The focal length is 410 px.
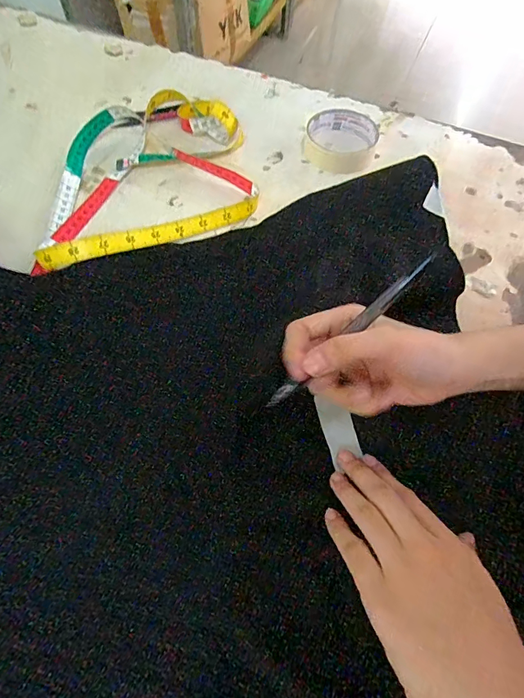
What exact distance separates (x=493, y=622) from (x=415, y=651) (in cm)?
4.3

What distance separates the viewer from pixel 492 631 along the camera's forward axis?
0.638ft

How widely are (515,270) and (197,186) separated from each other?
33.6 centimetres

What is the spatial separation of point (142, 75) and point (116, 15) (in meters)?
1.165

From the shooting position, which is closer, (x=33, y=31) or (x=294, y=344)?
(x=294, y=344)

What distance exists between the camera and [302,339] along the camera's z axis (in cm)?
27.6

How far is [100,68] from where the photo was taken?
0.552 m

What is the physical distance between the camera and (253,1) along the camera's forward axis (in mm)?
1732

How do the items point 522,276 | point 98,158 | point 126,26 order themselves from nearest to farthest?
point 522,276, point 98,158, point 126,26

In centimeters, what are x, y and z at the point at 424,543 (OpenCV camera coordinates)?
(9.1, 10.9, 22.8)

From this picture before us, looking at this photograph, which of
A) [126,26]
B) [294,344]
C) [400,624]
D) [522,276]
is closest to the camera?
[400,624]

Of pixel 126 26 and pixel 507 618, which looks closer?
pixel 507 618

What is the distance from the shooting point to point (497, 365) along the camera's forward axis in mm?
274

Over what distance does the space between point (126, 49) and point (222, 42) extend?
108.2 cm

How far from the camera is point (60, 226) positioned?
1.332 ft

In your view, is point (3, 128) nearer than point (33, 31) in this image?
Yes

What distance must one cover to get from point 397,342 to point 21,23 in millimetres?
735

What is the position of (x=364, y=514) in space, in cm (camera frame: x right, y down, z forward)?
(6.3, 10.3, 25.1)

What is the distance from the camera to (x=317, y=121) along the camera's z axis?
0.486 meters

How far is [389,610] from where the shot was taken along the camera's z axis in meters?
0.203

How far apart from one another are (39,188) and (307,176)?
0.285m

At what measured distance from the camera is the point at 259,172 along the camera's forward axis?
1.489ft

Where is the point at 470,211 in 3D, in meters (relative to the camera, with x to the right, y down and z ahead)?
(0.221, -0.146, 0.429)
